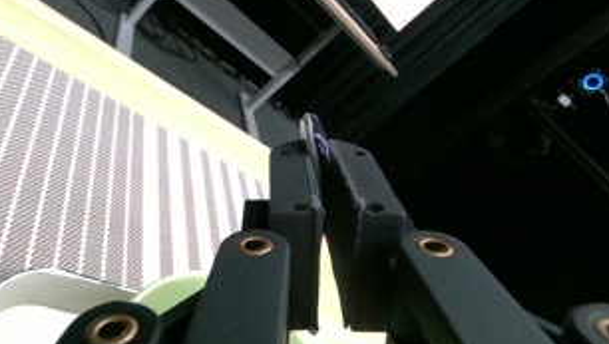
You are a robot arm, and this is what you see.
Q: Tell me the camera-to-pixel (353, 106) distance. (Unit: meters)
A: 2.64m.
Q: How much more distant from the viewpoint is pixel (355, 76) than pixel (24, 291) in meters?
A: 2.33m.
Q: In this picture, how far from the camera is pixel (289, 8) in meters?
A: 2.02m.
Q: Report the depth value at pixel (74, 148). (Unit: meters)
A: 0.26m.
